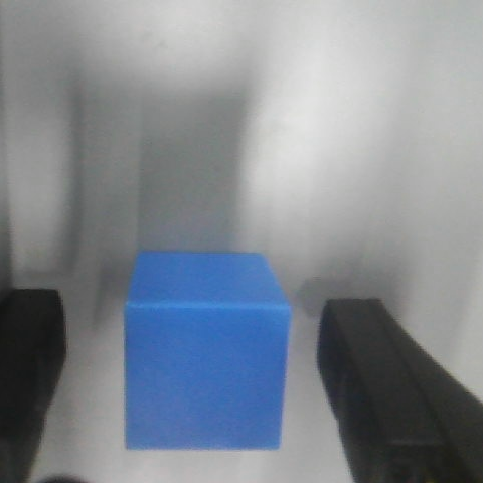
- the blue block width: 3.2 centimetres
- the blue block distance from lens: 9.8 centimetres
